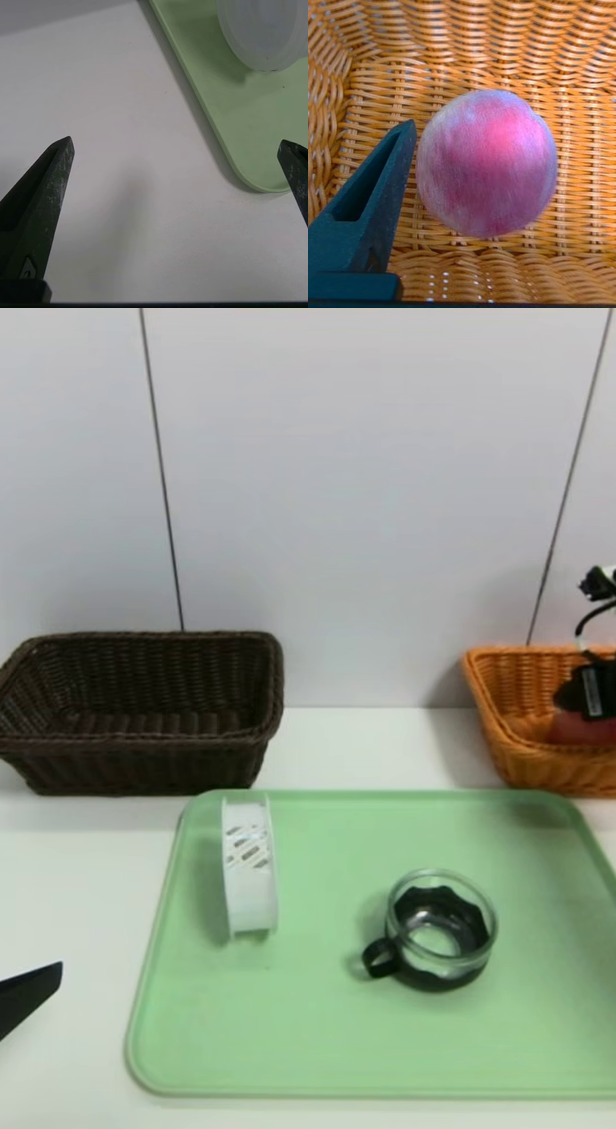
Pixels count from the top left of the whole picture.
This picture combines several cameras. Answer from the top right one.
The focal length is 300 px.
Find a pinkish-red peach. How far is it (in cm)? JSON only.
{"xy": [486, 162], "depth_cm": 12.4}
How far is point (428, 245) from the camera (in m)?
0.186
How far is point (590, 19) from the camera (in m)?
0.170
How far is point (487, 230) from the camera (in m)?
0.133
